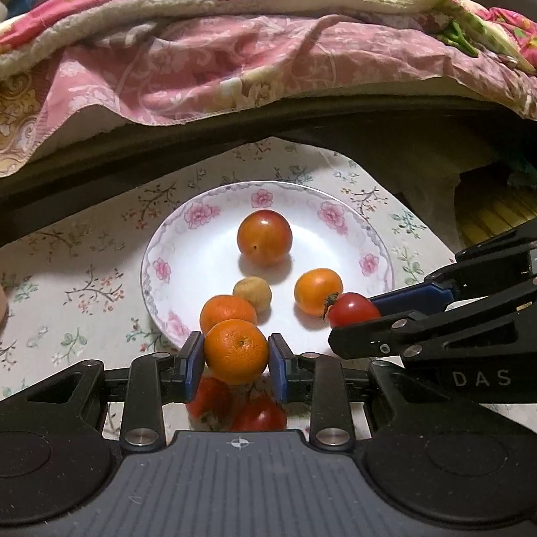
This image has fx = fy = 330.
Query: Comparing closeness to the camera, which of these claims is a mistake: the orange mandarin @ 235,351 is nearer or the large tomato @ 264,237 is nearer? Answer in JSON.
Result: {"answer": "the large tomato is nearer"}
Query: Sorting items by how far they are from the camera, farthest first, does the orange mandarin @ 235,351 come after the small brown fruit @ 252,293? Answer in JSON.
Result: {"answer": "yes"}
